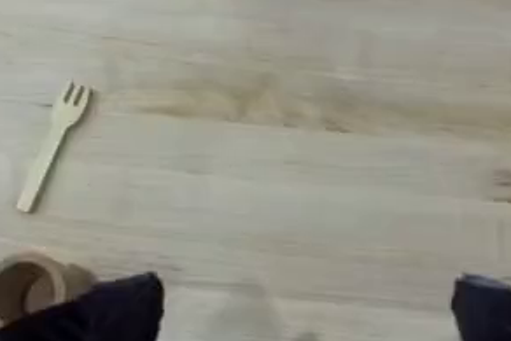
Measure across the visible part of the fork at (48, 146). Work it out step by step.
Real span ≈ 10.9 cm
Opposite edges: (17, 207), (80, 86)
Apparent span = √((80 - 17)² + (207 - 86)²) = 136 px
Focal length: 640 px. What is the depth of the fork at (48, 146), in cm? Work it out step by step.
Distance from the camera = focal length × real span / apparent span = 640 × 10.9 / 136 = 51.3 cm
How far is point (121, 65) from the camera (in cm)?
52.3
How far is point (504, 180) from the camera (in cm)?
49.7
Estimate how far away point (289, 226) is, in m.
0.491
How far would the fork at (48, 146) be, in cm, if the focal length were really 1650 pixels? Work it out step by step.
Distance from the camera = focal length × real span / apparent span = 1650 × 10.9 / 136 = 132.2 cm
